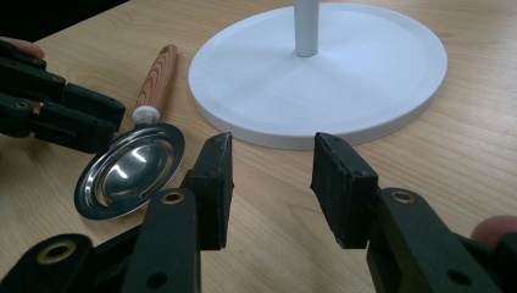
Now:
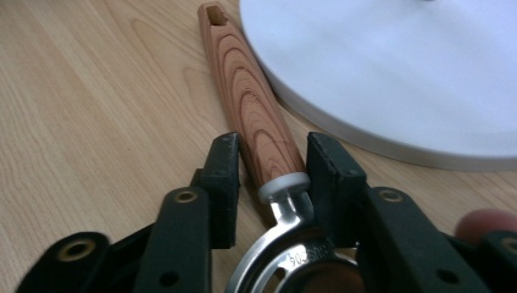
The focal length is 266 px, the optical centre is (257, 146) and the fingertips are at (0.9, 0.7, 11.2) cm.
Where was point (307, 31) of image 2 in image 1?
[232, 84]
